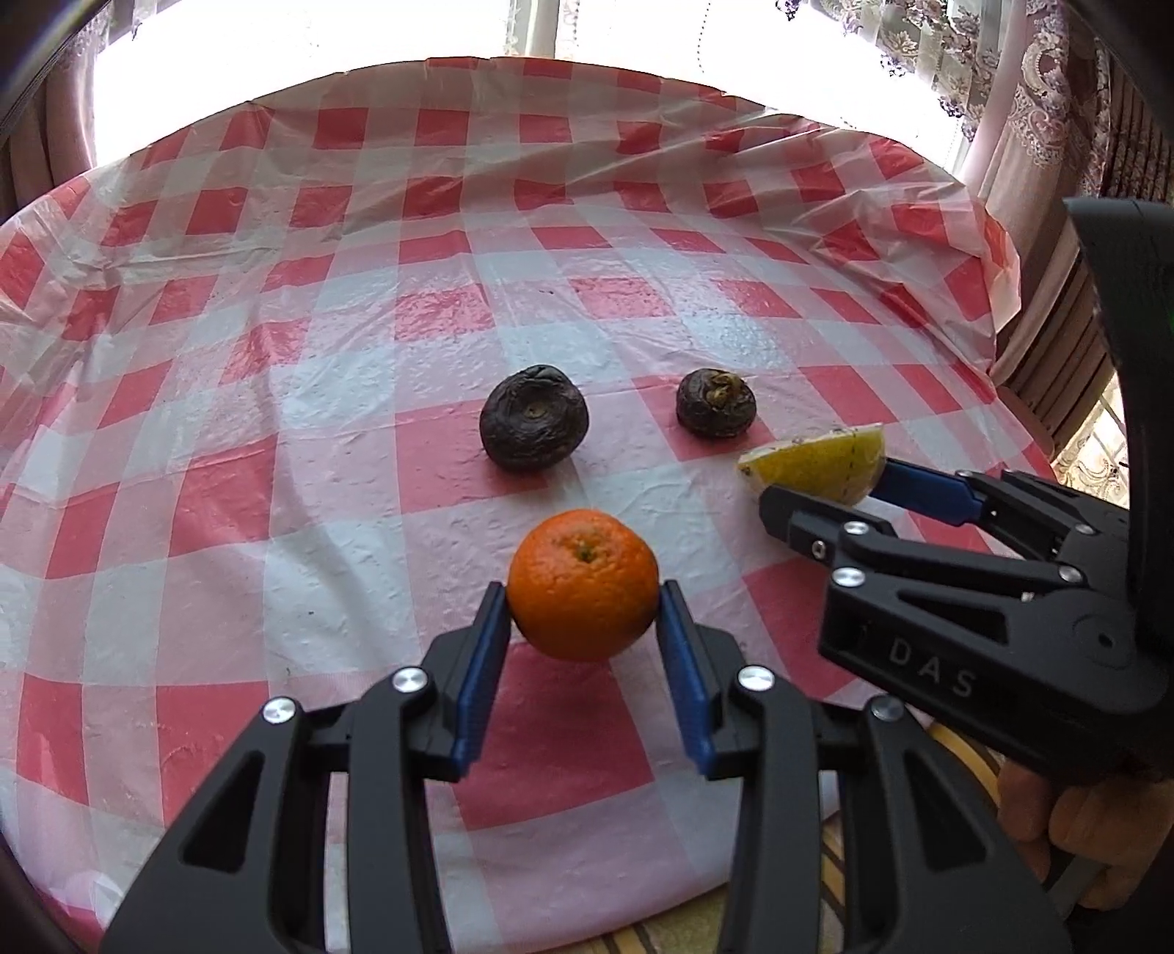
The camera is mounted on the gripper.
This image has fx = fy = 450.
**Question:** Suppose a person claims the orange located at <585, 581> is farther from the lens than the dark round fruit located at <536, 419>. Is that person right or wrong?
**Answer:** wrong

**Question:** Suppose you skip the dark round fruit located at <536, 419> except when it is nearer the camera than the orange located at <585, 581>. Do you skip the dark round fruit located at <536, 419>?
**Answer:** yes

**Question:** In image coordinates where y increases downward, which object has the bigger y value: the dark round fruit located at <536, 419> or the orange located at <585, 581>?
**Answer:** the orange

